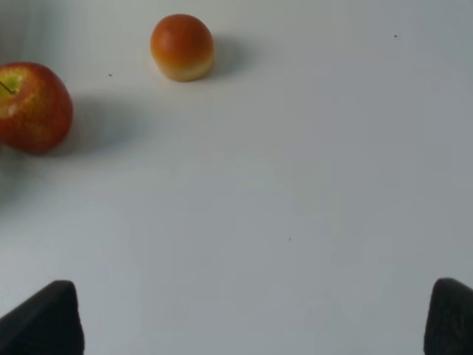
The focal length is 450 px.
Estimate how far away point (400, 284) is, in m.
0.380
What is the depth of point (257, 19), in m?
0.527
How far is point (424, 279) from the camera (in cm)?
38.3
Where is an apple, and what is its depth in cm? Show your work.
Position in the image: (32, 107)
Edges: (36, 63), (36, 153)
Size in the image = 153 - 63 = 90 px
True size ≈ 8.2 cm
Depth = focal length * true size / size in the image = 450 * 8.2 / 90 = 41.0 cm
